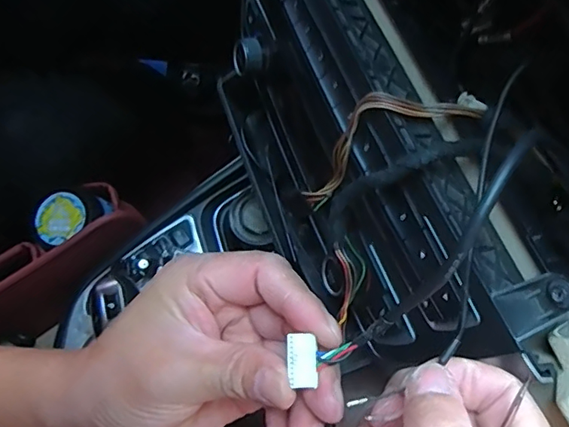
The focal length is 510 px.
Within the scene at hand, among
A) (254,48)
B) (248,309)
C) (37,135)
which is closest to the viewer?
(248,309)

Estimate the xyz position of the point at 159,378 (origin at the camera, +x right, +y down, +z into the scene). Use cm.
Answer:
(-4.8, 6.6, 21.1)

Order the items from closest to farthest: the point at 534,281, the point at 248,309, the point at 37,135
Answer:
the point at 534,281
the point at 248,309
the point at 37,135

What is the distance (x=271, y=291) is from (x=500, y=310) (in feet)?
0.314

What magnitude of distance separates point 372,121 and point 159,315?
135 millimetres

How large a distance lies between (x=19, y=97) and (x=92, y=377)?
1.105ft

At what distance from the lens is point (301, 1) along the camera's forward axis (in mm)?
300

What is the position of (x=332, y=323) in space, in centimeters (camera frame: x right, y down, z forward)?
(1.9, 4.3, 19.5)

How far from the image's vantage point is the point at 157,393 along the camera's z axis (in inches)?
8.35

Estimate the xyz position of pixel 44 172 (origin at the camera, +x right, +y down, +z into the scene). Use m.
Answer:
(-0.209, -0.035, 0.490)

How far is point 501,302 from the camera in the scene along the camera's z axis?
204mm

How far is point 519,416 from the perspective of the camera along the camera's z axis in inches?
6.82

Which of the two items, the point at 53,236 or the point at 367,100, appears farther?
the point at 53,236

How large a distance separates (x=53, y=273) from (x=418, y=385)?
0.409 metres

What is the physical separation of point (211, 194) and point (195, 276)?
0.972 feet

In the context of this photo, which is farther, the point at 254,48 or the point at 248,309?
the point at 254,48

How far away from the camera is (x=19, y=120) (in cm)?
47.4

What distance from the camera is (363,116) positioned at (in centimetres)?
25.4

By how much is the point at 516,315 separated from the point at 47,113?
1.383ft

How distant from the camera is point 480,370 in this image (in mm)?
189

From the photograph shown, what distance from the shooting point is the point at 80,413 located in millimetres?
234

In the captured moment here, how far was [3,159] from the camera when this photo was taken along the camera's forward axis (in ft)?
1.584
